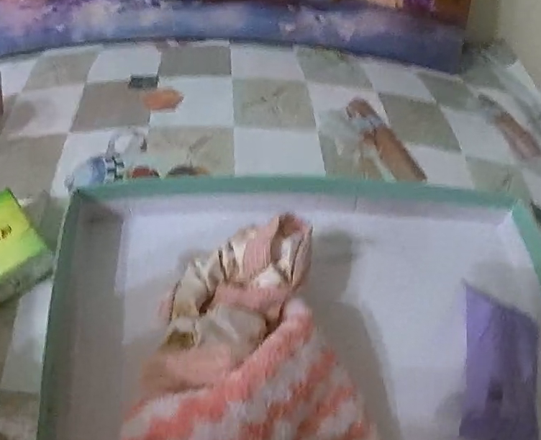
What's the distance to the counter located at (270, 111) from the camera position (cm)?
34.3 cm

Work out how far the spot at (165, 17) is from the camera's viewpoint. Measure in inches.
15.8 in

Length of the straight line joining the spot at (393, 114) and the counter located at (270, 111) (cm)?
10.6 cm

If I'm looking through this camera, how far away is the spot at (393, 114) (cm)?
36.4 cm

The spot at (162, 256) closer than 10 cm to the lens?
no

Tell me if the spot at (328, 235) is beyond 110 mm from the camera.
yes

